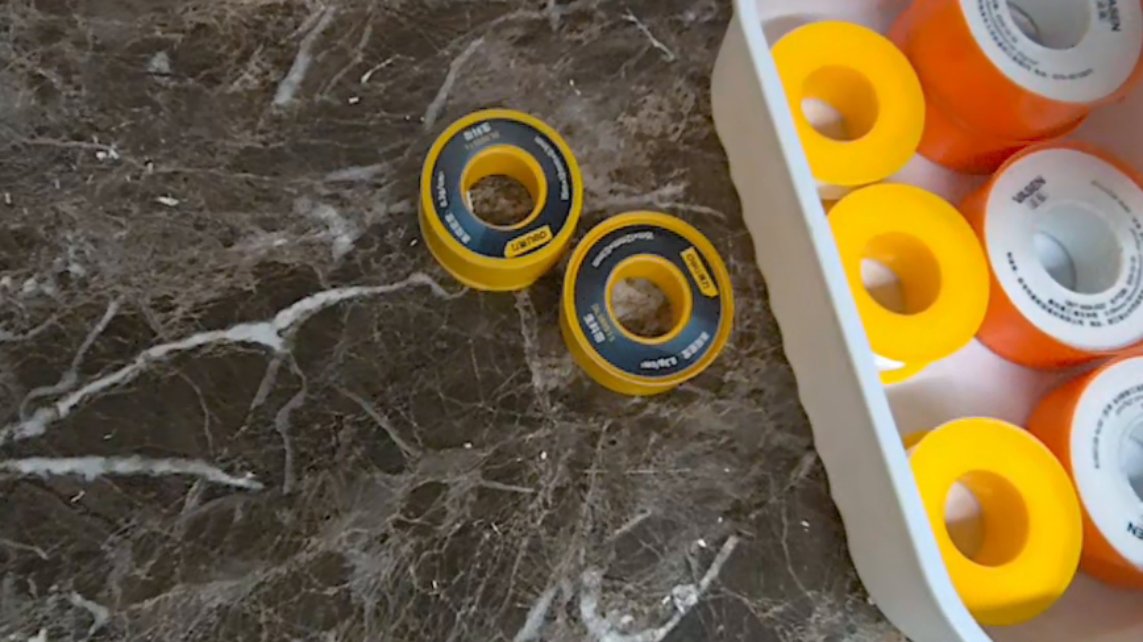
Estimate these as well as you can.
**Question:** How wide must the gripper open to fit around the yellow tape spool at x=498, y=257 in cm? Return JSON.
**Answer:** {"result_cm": 5}

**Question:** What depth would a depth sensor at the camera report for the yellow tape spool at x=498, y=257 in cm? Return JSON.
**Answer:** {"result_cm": 29}

